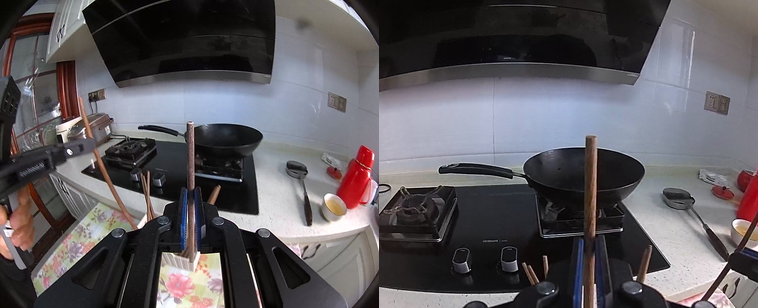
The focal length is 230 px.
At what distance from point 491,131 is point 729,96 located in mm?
1107

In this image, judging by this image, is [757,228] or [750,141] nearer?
[757,228]

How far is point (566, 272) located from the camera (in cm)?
8.8

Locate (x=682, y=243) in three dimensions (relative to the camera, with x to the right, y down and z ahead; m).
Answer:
(0.298, 0.230, 0.519)

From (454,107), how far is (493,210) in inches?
15.68

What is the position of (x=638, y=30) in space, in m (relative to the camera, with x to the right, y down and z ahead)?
(0.194, -0.372, 0.587)

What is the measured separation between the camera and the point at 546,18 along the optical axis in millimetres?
544

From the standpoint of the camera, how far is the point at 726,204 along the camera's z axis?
73.2 cm

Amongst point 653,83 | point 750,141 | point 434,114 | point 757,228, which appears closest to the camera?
point 757,228

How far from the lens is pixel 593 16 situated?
0.550 m

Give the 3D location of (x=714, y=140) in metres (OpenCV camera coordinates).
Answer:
(0.729, -0.093, 0.998)

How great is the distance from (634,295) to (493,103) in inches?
31.04

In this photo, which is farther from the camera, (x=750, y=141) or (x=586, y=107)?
(x=750, y=141)

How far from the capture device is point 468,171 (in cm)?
49.0

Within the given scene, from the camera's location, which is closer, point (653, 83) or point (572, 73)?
point (572, 73)

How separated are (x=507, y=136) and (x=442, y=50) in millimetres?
388

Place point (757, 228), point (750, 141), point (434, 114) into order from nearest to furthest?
point (757, 228), point (434, 114), point (750, 141)

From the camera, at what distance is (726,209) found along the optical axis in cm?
69.4

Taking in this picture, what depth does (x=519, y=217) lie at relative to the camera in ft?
1.980

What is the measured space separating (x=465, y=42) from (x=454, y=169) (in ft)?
1.173

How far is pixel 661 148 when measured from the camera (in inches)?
37.67

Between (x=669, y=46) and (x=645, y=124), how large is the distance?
0.356 metres

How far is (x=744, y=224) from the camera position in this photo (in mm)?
513
